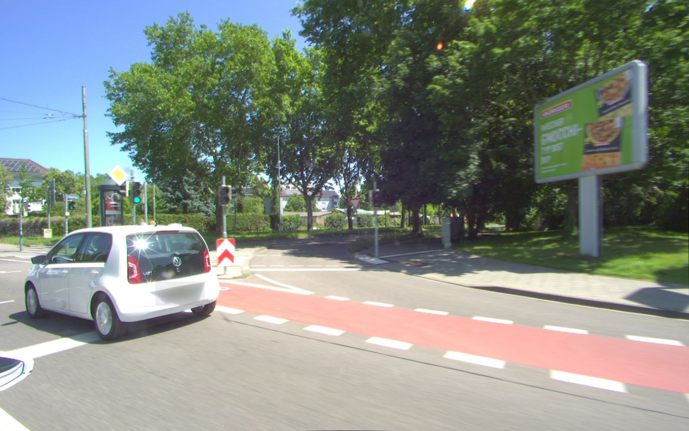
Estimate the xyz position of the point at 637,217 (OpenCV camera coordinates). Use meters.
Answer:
(23.54, -0.34, 28.31)

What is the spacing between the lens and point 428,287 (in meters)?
8.94

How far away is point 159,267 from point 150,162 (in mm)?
33724

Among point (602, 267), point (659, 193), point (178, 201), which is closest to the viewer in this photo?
point (602, 267)

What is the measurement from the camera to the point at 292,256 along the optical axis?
17.2 metres

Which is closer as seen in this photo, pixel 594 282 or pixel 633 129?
pixel 594 282

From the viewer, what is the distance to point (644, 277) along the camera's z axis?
27.4 ft

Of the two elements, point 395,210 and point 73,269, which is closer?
point 73,269

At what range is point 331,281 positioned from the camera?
9628 mm

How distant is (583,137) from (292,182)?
34.6m

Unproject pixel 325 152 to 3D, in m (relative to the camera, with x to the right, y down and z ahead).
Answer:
(-2.08, -7.05, 37.01)

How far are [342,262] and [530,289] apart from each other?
832 centimetres

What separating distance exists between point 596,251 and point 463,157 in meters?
6.23

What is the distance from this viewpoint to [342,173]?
168 feet

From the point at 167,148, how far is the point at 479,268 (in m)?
28.0

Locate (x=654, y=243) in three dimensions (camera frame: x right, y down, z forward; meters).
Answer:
(10.77, 0.72, 12.28)

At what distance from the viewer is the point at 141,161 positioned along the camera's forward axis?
33.5 metres

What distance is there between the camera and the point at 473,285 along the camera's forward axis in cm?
910

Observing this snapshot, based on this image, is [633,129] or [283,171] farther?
[283,171]

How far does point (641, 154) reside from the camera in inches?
373

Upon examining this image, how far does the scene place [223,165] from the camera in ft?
104

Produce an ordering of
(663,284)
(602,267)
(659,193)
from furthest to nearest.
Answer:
(659,193) → (602,267) → (663,284)

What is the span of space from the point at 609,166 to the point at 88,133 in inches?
1168
